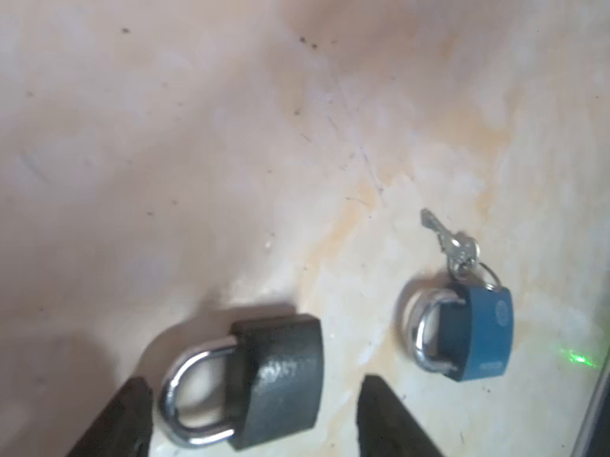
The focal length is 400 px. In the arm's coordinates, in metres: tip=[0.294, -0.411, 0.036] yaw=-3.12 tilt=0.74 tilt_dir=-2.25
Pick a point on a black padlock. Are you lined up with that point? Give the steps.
Black padlock: at (271, 349)
Going straight down, the gripper lands at: (207, 370)
Error right in the image ~ 0.012 m
Error up in the image ~ 0.007 m
Image right, in the arm's axes = (cos(yaw), sin(yaw)) = (cos(-3.12), sin(-3.12)) = (-1.000, -0.022)
Image up, in the arm's axes = (-sin(yaw), cos(yaw)) = (0.022, -1.000)
Move = error right * image right + error up * image up = 0.012 * (-1.000, -0.022) + 0.007 * (0.022, -1.000) = (-0.012, -0.007) m
Goal = tip + move = (0.294, -0.411) + (-0.012, -0.007) = (0.282, -0.418) m
Distance to move = sqrt((-0.012)**2 + (-0.007)**2) = 0.014 m
Lined up (within 0.02 m)? 0.014 < 0.02, so yes
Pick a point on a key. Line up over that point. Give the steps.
Key: at (460, 246)
Going straight down, the gripper lands at: (207, 370)
Error right in the image ~ 0.123 m
Error up in the image ~ 0.026 m
Image right, in the arm's axes = (cos(yaw), sin(yaw)) = (cos(-3.12), sin(-3.12)) = (-1.000, -0.022)
Image up, in the arm's axes = (-sin(yaw), cos(yaw)) = (0.022, -1.000)
Move = error right * image right + error up * image up = 0.123 * (-1.000, -0.022) + 0.026 * (0.022, -1.000) = (-0.122, -0.029) m
Goal = tip + move = (0.294, -0.411) + (-0.122, -0.029) = (0.172, -0.440) m
Distance to move = sqrt((-0.122)**2 + (-0.029)**2) = 0.125 m
Lined up to begin with (within 0.02 m)? 0.125 >= 0.02, so no
